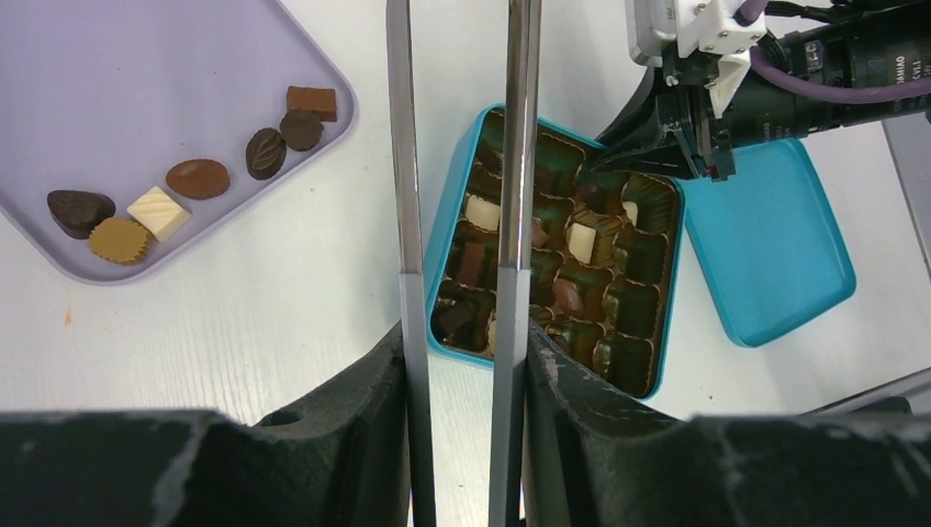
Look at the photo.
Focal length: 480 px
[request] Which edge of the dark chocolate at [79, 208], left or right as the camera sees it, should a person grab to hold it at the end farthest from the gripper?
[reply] Left
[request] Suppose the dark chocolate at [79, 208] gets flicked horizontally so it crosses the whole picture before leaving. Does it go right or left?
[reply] Right
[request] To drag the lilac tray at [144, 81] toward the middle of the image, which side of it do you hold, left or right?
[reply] Right
